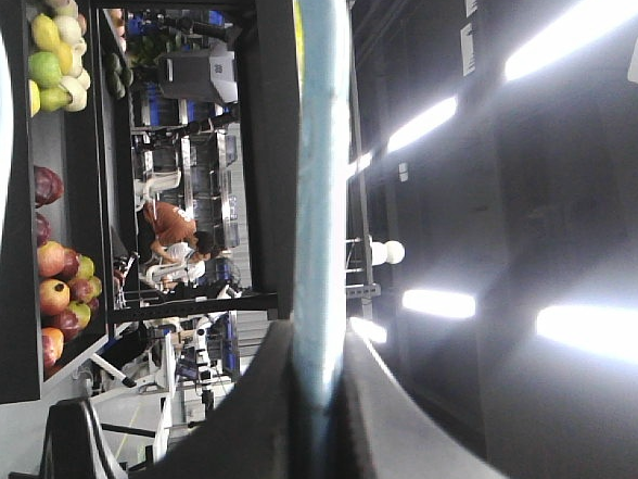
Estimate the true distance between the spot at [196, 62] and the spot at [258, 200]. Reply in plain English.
Just about 124cm.
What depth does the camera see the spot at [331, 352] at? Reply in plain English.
That's 10cm.
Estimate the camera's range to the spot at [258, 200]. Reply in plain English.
The spot at [258, 200] sits about 208cm away.
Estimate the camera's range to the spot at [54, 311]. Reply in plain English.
It's roughly 113cm from the lens.
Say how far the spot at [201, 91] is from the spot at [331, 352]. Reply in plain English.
Somewhere around 301cm.
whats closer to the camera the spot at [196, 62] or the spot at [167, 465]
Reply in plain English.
The closer one is the spot at [167, 465].
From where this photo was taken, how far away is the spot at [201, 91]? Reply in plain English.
The camera is 292cm from the spot at [201, 91].
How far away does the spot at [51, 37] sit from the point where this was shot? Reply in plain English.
About 125cm.
